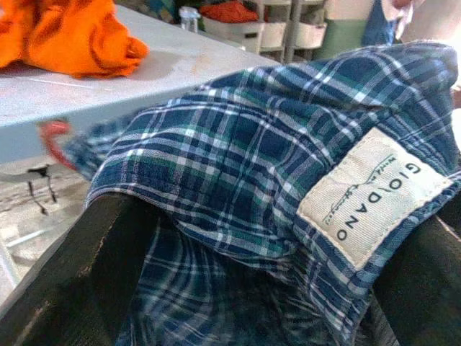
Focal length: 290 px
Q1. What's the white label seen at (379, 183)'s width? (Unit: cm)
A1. I'd put it at 2.1 cm.

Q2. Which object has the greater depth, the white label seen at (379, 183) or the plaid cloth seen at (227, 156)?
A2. That's the plaid cloth.

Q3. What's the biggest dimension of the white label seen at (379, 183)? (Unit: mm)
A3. around 30 mm

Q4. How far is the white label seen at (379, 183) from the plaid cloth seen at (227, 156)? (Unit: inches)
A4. Around 1.7 in.

